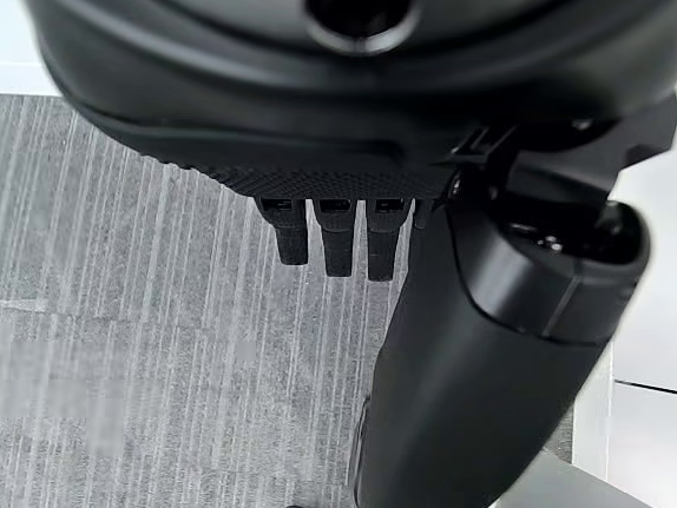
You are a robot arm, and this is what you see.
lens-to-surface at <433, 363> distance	6.5 centimeters
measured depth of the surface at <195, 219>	64.0 centimeters
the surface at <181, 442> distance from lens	59.3 centimeters
